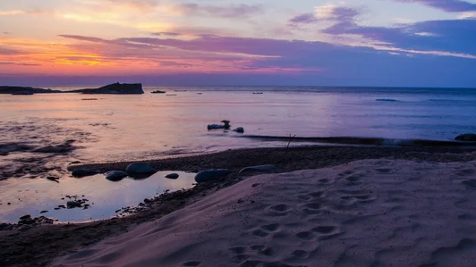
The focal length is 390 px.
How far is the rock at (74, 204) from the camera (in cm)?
794.3
